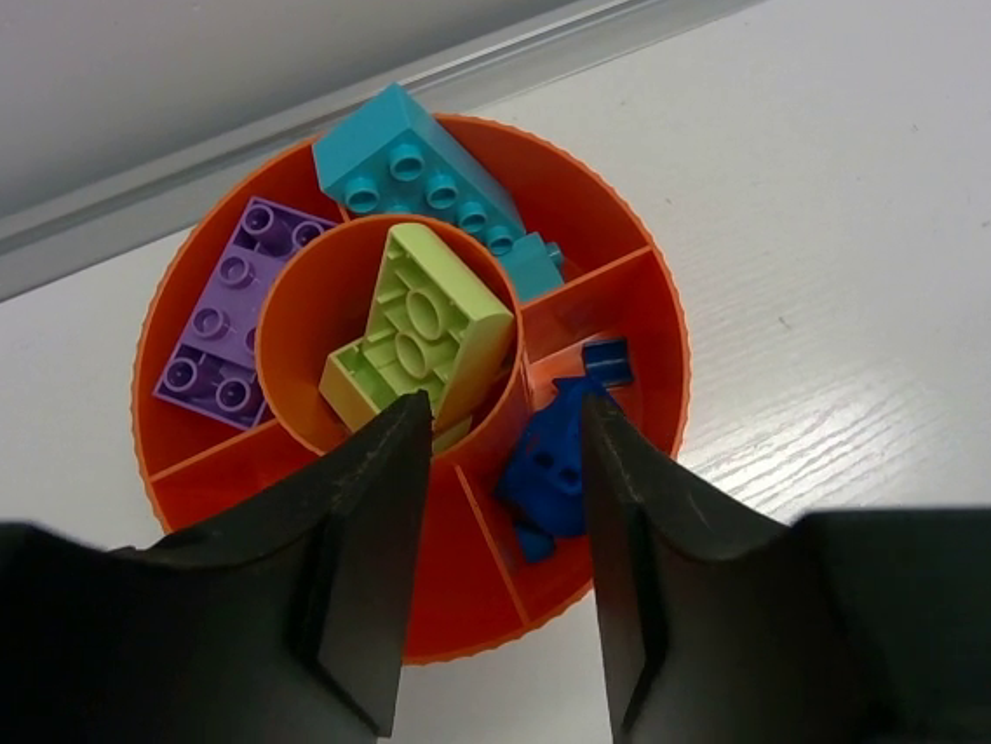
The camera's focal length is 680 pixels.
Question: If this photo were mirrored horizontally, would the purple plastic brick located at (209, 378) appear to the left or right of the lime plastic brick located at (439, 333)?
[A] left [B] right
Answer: B

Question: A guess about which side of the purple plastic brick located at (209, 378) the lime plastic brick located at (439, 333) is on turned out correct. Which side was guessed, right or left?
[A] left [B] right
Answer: B

